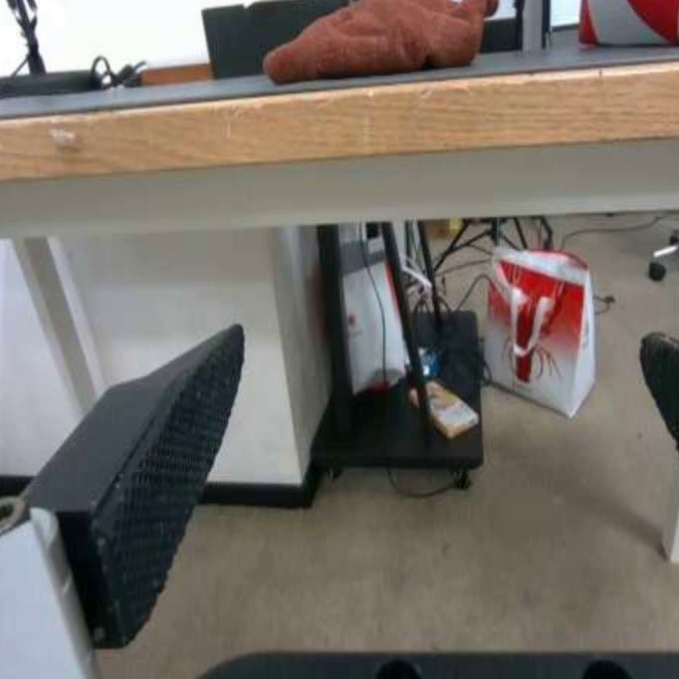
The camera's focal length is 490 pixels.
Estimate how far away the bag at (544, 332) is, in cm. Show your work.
True size ≈ 30.7 cm
Endpoints: (486, 329), (592, 335)
Size in pixels = sqrt((592 - 486)^2 + (335 - 329)^2) = 106 px
Depth = focal length * true size / size in pixels = 490 * 30.7 / 106 = 141.9 cm
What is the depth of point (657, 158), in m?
0.227
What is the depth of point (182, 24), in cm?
88.5
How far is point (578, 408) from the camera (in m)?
1.380
